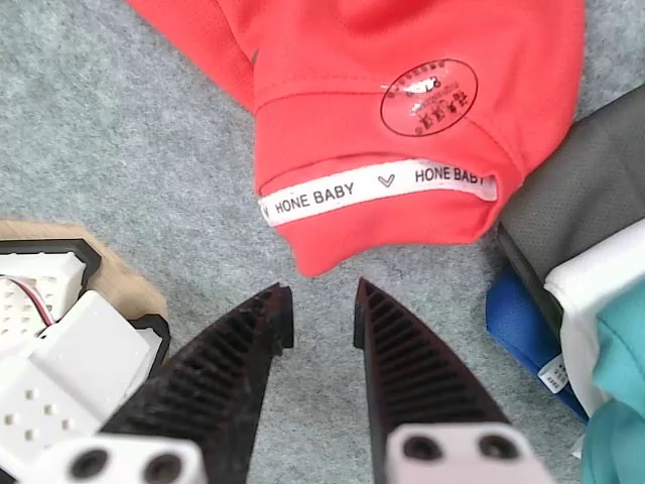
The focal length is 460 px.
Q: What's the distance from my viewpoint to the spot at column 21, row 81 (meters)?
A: 0.185 m
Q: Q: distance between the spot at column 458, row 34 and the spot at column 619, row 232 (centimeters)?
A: 8.8 cm
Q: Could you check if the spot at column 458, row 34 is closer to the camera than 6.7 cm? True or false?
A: False
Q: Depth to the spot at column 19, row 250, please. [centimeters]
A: 22.4 cm
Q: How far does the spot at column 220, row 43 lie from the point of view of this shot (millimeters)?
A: 166 mm
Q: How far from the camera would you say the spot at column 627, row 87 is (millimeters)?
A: 164 mm
